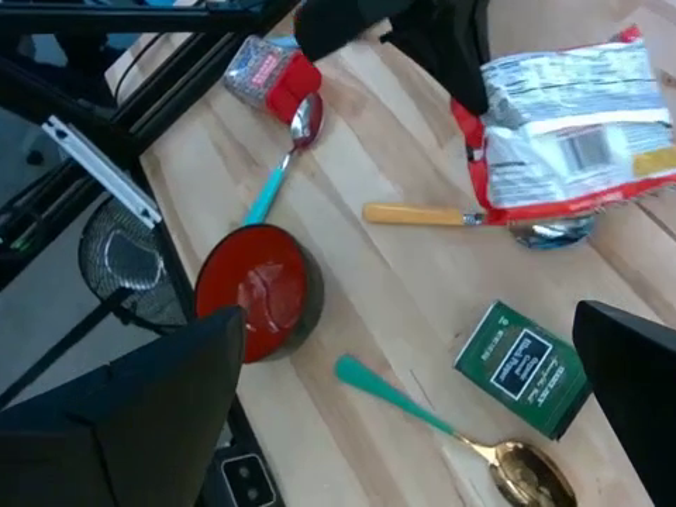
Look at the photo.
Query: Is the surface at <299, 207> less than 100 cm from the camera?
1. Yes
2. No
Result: 1
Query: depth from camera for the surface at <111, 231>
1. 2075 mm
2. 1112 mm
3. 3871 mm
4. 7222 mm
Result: 2
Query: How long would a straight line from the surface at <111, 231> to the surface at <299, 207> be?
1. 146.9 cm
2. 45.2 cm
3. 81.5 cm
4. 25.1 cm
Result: 3
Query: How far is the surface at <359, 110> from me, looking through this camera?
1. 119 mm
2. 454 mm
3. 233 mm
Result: 2
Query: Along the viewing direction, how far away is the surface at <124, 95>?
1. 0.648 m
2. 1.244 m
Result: 1
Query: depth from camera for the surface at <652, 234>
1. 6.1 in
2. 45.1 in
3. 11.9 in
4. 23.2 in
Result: 3
